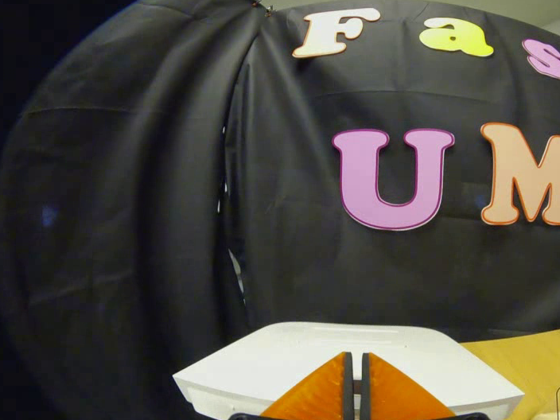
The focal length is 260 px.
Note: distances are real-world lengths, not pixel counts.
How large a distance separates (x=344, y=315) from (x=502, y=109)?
0.753m

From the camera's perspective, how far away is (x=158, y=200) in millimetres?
530

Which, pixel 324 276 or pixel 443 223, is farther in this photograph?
pixel 324 276

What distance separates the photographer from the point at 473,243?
47.3cm

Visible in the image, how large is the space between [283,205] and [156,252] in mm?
330

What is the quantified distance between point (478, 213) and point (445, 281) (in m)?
0.215

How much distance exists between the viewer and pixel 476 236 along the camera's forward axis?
0.468 metres

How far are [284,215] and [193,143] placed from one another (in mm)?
309

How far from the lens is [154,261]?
517mm

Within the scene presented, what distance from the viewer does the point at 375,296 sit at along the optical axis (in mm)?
574

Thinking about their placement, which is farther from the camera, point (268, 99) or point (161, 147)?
point (268, 99)

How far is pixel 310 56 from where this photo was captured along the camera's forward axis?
26.25 inches

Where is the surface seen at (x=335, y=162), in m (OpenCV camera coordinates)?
(0.136, -0.140, 0.636)

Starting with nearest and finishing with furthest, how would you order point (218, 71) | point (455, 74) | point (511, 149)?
point (511, 149) < point (455, 74) < point (218, 71)

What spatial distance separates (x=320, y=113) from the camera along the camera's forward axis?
65.3cm

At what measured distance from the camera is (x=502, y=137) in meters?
0.413

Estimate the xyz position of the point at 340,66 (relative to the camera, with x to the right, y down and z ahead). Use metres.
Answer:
(0.134, -0.486, 0.627)

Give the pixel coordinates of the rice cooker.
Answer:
(407, 359)
